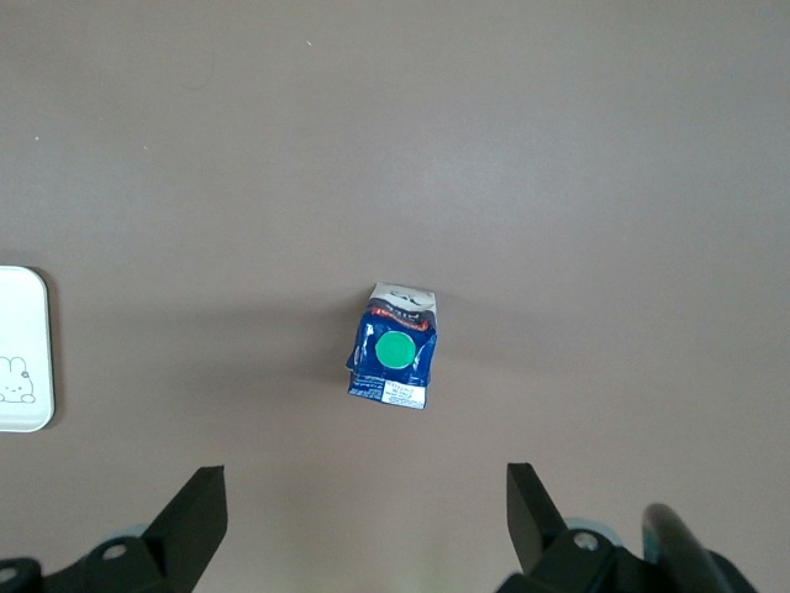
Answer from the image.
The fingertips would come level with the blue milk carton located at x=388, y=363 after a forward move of 9.8in.
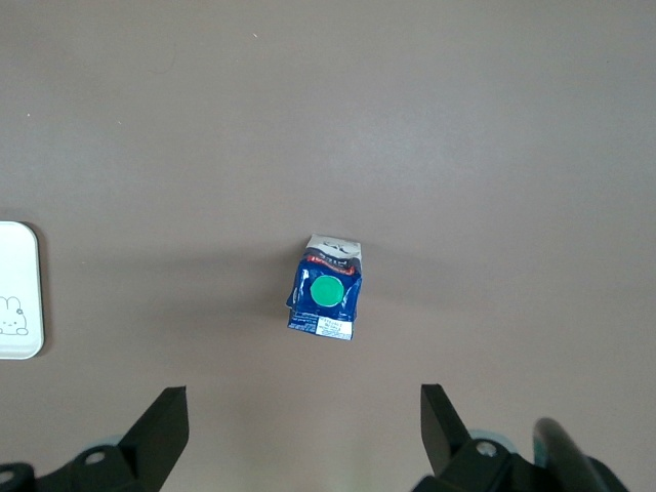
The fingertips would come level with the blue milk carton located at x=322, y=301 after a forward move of 9.7in.
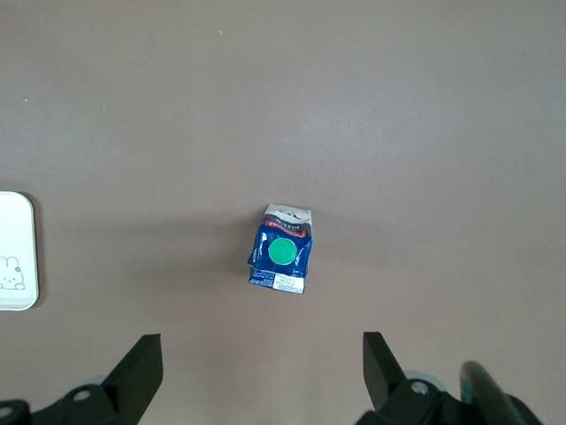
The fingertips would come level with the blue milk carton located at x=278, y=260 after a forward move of 9.8in.
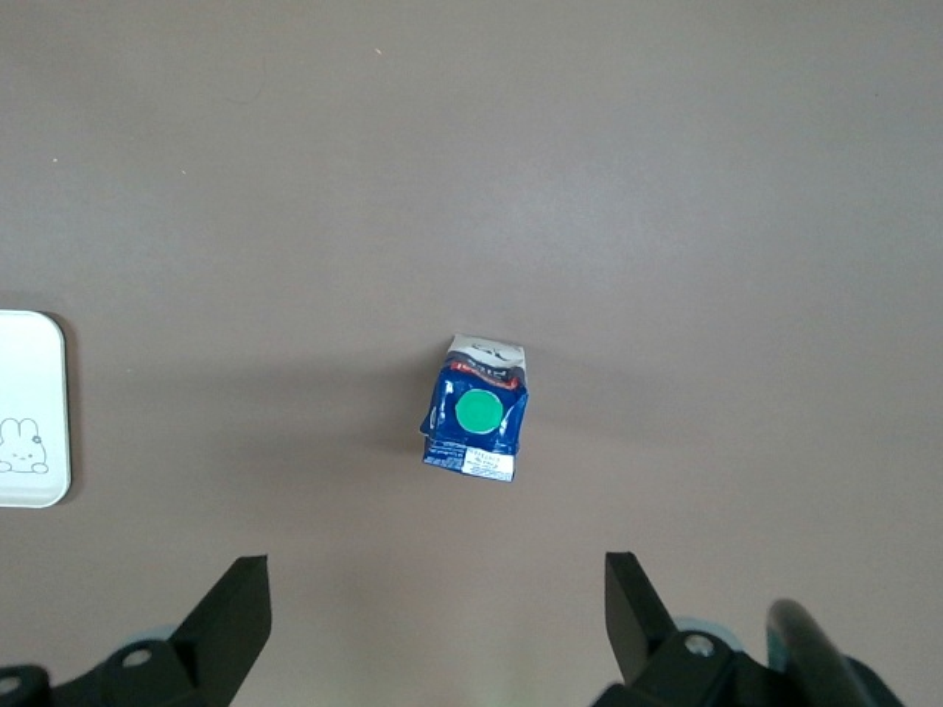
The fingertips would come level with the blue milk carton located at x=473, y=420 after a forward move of 10.0in.
